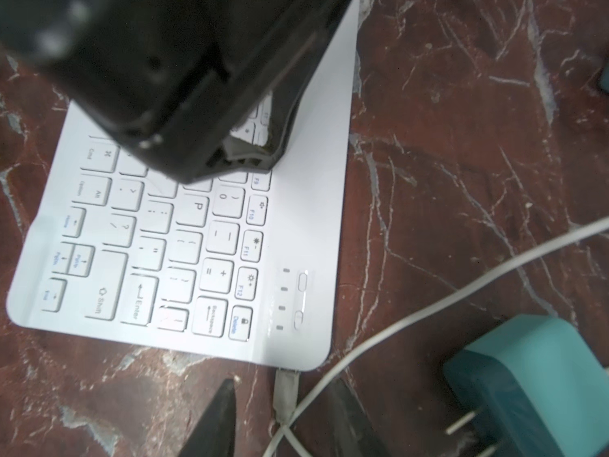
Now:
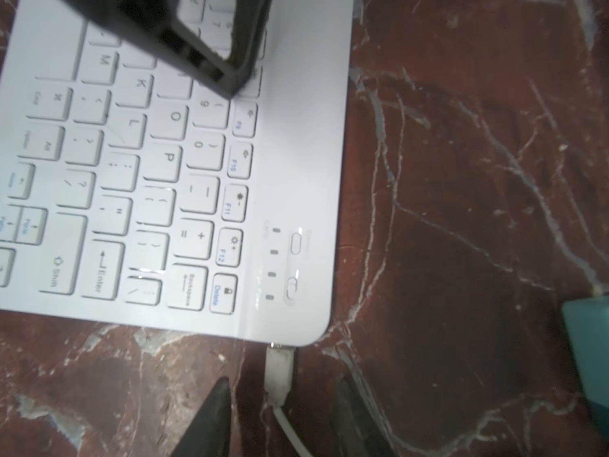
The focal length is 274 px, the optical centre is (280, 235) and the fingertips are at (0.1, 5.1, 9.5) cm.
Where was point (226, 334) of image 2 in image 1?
[242, 358]
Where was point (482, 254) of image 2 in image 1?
[460, 295]
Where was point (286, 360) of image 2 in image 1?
[292, 382]
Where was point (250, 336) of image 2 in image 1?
[262, 361]
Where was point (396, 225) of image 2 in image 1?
[387, 267]
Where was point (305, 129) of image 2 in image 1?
[312, 188]
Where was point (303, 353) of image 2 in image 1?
[307, 377]
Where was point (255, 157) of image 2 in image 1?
[270, 208]
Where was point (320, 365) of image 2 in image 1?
[321, 389]
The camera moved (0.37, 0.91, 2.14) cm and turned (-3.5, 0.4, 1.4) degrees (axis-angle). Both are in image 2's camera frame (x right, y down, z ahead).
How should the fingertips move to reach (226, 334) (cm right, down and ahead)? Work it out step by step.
In image 1: (242, 358)
Lens distortion: small
With the camera's turn undone = (242, 358) rotated by (3.5, -0.4, -1.4) degrees = (244, 339)
Disparity in x = 244 − 226 = 18 px
Pixels from centre = 244 − 280 = -36 px
Depth = (focal length × move right − pixels from centre × move ahead) / disparity = (274 × 0.37 − (-36) × 2.14) / 18 = (101.38 − (-77.04)) / 18 = 178.42 / 18 = 9.9 cm
Right of the camera ≈ -1.9 cm
Down from the camera ≈ 3.3 cm
Offset = (right, down, depth) − fingertips = (-1.9, 3.3, 9.9) − (0.1, 5.1, 9.5) = (-2.0, -1.8, 0.4) cm
Between the fingers? maybe
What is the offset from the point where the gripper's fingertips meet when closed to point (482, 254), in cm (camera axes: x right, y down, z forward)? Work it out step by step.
In image 1: (460, 295)
Lens distortion: small
With the camera's turn undone = (460, 295) rotated by (3.5, -0.4, -1.4) degrees = (457, 273)
Disparity in x = 457 − 482 = -25 px
Pixels from centre = 457 − 280 = 177 px
Depth = (focal length × move right − pixels from centre × move ahead) / disparity = (274 × 0.37 − 177 × 2.14) / (-25) = (101.38 − 378.78) / (-25) = -277.4 / (-25) = 11.1 cm
Right of the camera = (x − centre x) × depth / focal length = (482 − 280) × 11.1 / 274 = 8.2 cm
Down from the camera = (y − centre y) × depth / focal length = (254 − 235) × 11.1 / 274 = 0.8 cm
Offset = (right, down, depth) − fingertips = (8.2, 0.8, 11.1) − (0.1, 5.1, 9.5) = (8.1, -4.3, 1.6) cm
Between the fingers? no
